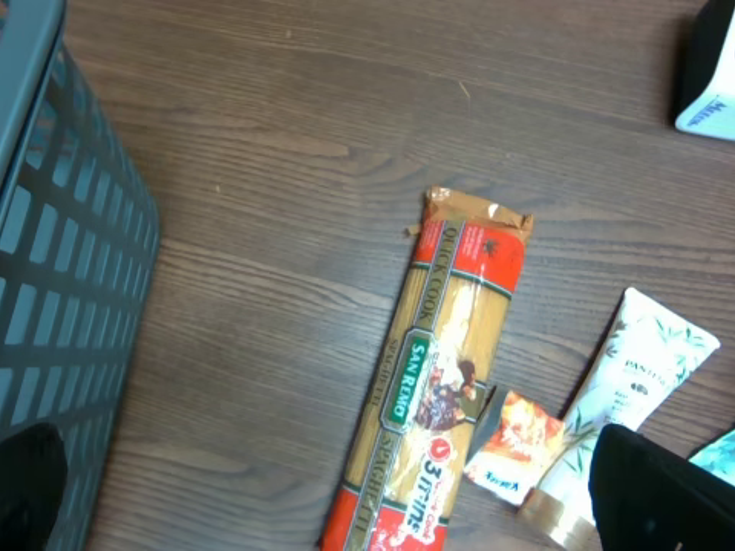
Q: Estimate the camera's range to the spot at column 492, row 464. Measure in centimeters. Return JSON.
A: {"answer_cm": 38.0}
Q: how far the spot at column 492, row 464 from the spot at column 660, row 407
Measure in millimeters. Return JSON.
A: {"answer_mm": 159}
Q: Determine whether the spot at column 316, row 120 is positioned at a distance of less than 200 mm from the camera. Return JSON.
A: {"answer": false}
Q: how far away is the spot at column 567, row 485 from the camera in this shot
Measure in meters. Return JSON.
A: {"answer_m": 0.368}
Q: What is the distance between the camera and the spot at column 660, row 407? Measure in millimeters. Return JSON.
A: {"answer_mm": 431}
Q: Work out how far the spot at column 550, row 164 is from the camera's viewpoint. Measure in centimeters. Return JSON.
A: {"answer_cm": 45.9}
